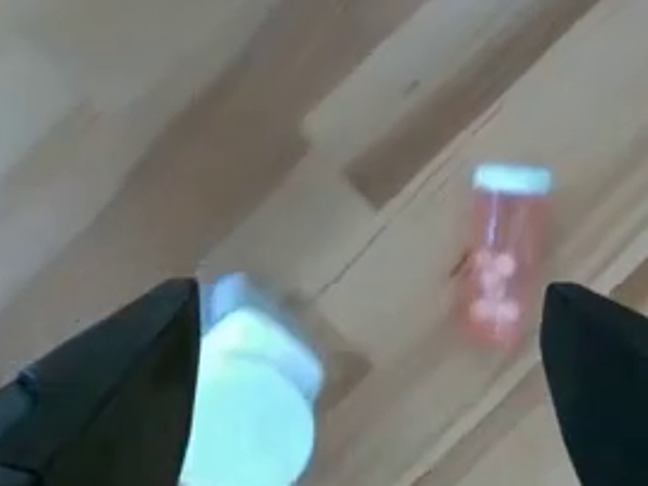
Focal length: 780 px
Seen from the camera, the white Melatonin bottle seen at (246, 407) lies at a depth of 199 mm.
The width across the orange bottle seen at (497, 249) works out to 27 mm.
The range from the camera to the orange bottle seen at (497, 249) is 291 mm.
